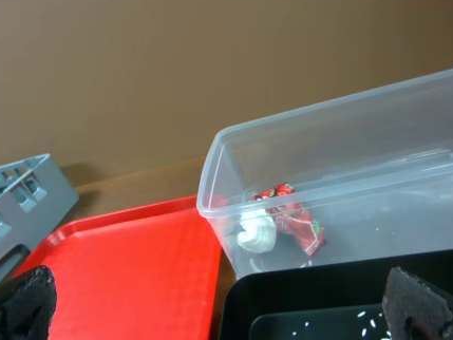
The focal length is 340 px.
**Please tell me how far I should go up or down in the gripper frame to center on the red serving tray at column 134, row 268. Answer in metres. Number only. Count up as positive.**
-0.221

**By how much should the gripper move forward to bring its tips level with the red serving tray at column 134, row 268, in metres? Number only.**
0.245

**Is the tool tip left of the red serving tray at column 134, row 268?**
No

